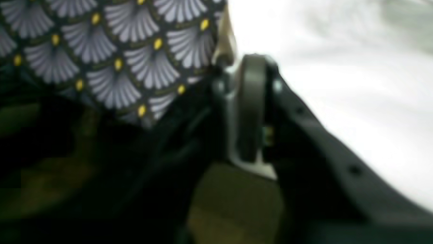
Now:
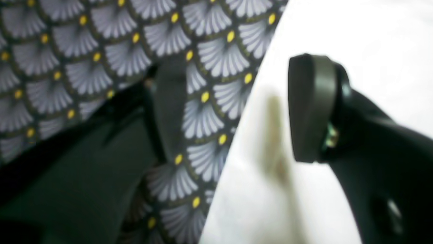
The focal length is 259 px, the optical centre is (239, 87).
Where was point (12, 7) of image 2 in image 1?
out of view
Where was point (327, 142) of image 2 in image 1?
on the gripper
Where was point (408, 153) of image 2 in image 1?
on the gripper
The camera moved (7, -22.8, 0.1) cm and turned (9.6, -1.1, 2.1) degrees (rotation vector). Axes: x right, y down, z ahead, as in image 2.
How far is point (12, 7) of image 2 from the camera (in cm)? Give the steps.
Same point in image 1: out of view, so can't triangulate
Estimated depth ≈ 18.6 cm
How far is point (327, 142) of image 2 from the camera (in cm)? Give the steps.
Same point in image 1: it moves with the camera, so can't triangulate
Estimated depth ≈ 8.6 cm
